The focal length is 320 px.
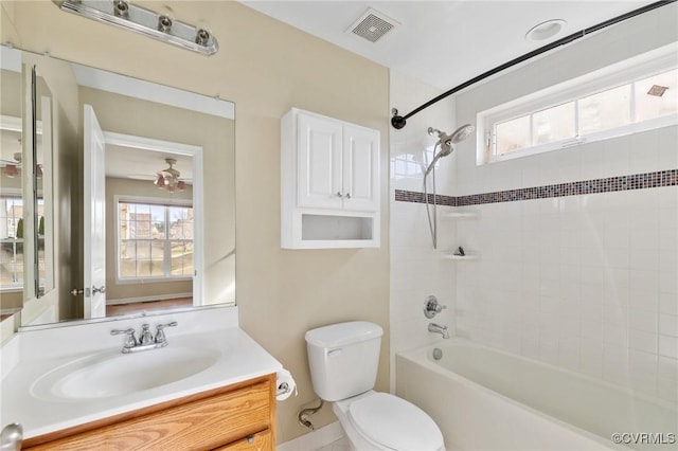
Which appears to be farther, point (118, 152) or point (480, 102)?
point (480, 102)

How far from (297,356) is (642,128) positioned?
229 centimetres

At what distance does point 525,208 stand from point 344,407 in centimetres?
174

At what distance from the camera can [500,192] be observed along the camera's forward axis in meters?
2.37

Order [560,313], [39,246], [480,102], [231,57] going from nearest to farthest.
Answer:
[39,246]
[231,57]
[560,313]
[480,102]

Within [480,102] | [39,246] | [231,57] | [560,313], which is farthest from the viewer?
[480,102]

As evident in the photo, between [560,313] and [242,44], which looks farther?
[560,313]

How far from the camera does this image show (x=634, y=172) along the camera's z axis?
5.73 feet

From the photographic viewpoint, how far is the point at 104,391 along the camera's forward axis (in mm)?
1141

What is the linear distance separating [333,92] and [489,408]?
6.48 feet

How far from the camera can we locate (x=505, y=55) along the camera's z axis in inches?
84.7

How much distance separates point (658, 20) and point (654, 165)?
2.52 feet

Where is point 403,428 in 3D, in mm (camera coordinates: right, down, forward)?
(287, 909, 1436)

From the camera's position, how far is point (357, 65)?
6.85 feet

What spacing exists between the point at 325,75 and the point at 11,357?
1906 mm

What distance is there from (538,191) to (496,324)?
3.30 feet

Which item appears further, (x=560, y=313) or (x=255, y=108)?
(x=560, y=313)

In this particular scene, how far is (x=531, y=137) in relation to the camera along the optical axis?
7.63 feet

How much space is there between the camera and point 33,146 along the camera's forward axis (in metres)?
1.17

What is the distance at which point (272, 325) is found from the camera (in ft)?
5.62

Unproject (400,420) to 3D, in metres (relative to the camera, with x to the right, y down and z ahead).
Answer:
(0.29, 0.91, 1.49)

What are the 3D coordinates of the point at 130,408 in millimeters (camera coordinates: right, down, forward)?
(-561, 493, 863)

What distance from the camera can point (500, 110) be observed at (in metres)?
2.49
